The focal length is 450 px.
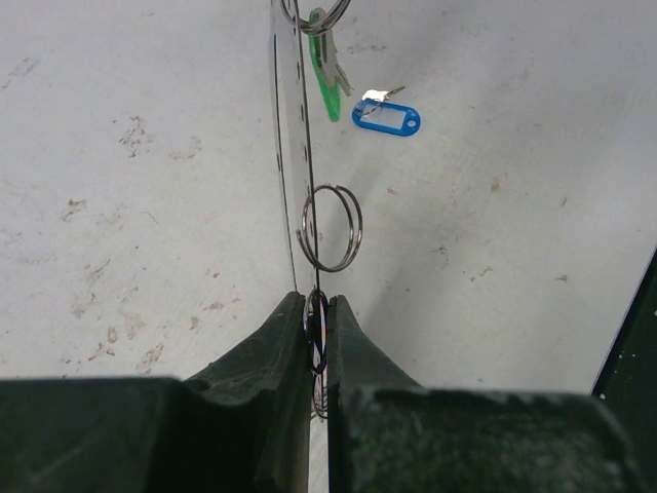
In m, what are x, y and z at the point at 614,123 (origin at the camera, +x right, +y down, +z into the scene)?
(0.188, -0.081, 0.288)

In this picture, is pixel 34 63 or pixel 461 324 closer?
pixel 461 324

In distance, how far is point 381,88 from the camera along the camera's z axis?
324mm

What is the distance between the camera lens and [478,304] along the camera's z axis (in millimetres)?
259

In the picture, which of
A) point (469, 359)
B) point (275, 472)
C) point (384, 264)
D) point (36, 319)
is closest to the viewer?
point (275, 472)

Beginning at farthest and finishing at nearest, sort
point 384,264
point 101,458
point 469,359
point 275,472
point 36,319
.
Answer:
1. point 36,319
2. point 384,264
3. point 469,359
4. point 275,472
5. point 101,458

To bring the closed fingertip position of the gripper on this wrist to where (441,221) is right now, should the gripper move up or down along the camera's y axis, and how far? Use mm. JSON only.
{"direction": "up", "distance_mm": 35}

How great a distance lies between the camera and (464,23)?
0.335m

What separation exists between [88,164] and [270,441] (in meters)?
0.337

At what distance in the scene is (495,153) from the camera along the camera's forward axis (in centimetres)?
29.2

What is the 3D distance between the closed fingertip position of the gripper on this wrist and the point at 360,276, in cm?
12.8

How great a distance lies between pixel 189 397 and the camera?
0.040 metres

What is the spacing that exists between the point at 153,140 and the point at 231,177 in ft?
0.245

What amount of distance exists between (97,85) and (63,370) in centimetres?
22.9

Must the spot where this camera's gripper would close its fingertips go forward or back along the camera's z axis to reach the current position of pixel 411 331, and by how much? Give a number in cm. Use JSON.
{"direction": "forward", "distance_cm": 11.0}

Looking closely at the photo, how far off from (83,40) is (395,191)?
31.0 cm

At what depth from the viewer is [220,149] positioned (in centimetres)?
32.5

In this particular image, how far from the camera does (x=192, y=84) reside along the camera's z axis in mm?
352

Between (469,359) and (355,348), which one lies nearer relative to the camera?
(355,348)

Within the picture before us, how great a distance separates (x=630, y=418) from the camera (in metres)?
0.226

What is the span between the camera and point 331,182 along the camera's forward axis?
0.302 meters

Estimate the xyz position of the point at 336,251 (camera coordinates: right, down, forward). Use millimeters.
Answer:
(5, 3, 284)

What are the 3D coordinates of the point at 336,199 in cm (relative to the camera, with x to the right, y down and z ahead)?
(0.5, -3.1, 29.7)

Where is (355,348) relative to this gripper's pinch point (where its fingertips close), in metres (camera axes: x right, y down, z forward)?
(0.009, 0.003, -0.055)

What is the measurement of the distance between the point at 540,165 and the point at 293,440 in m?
0.260

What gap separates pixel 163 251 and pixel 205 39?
0.610 feet
